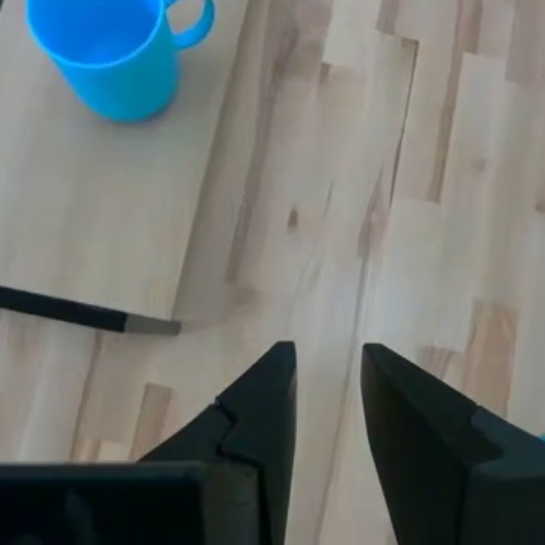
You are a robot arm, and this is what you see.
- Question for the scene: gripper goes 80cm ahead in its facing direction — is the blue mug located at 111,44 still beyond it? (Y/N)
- N.
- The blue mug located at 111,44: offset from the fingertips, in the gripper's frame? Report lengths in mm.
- Left: 144mm; up: 96mm; forward: 312mm.
